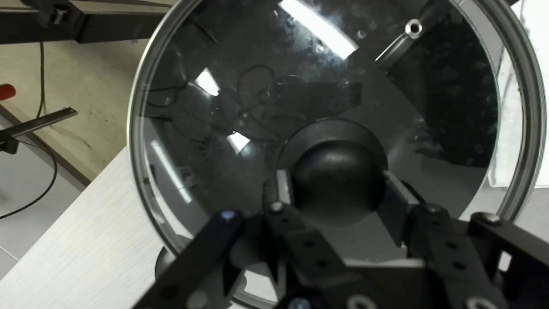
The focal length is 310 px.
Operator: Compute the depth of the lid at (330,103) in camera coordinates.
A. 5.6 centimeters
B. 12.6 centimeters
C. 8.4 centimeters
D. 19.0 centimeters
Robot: D. 19.0 centimeters
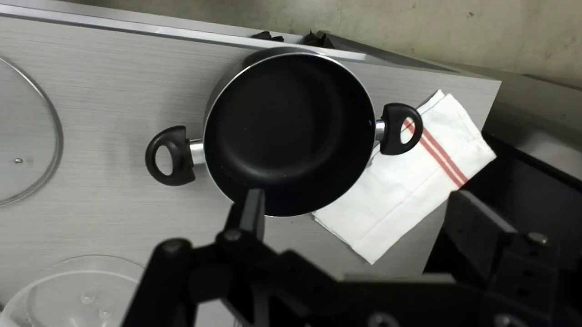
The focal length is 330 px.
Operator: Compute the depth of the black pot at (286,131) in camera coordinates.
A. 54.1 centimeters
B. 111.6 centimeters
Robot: A. 54.1 centimeters
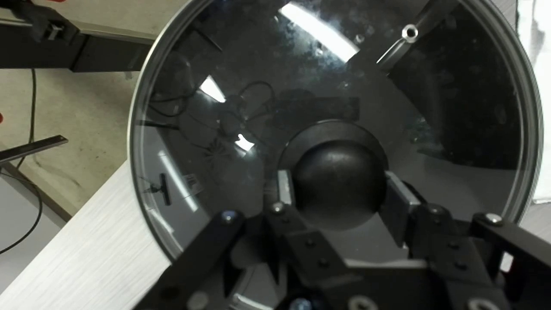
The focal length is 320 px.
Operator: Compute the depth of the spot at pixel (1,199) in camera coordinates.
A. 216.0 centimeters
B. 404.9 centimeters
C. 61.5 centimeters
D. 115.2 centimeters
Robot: D. 115.2 centimeters
